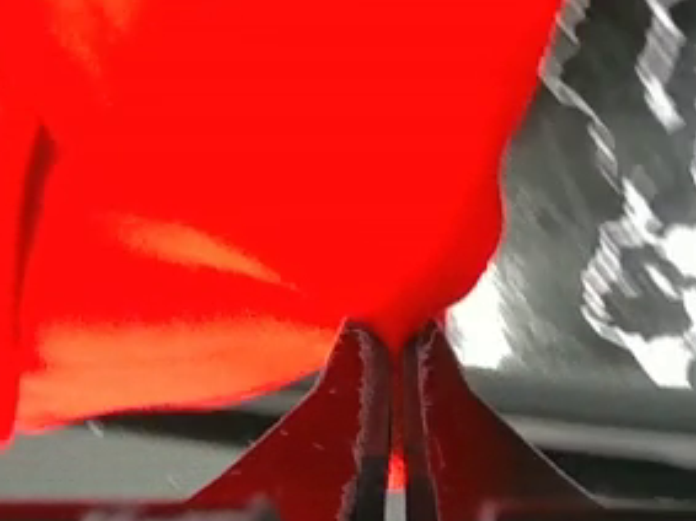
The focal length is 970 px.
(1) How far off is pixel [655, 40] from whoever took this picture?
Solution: 14.5 centimetres
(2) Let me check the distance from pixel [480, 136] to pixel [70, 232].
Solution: 8.6 centimetres
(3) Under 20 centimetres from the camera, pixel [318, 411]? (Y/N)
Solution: Y
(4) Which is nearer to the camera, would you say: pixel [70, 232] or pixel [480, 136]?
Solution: Pixel [480, 136]
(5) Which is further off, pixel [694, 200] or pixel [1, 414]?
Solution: Pixel [1, 414]
